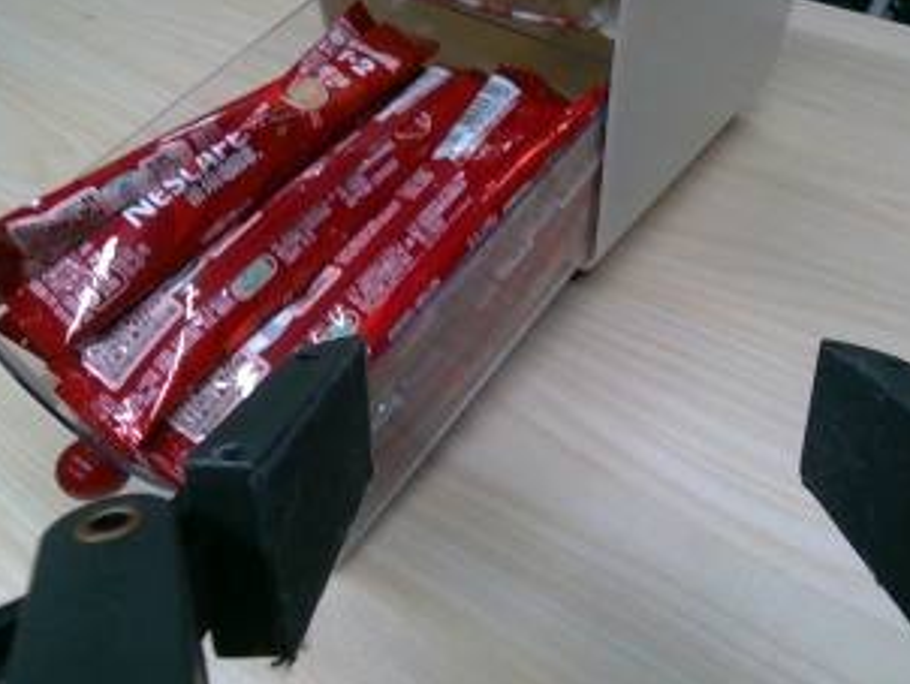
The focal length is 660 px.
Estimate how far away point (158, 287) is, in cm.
18.2
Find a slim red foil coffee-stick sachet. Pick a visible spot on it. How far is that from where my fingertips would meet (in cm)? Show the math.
Where the fingertips would meet: pixel (574, 378), depth ≈ 11.2 cm
Slim red foil coffee-stick sachet: pixel (164, 230), depth ≈ 17.6 cm
Ahead = object depth - fingertip depth = 17.6 - 11.2 = 6.4 cm
Right of the fingertips ≈ -10.6 cm
Down from the fingertips ≈ -3.5 cm
Total distance = √(ahead² + right² + down²) = √(6.4² + (-10.6)² + (-3.5)²) = 12.9 cm
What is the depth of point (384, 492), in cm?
18.6
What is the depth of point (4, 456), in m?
0.208
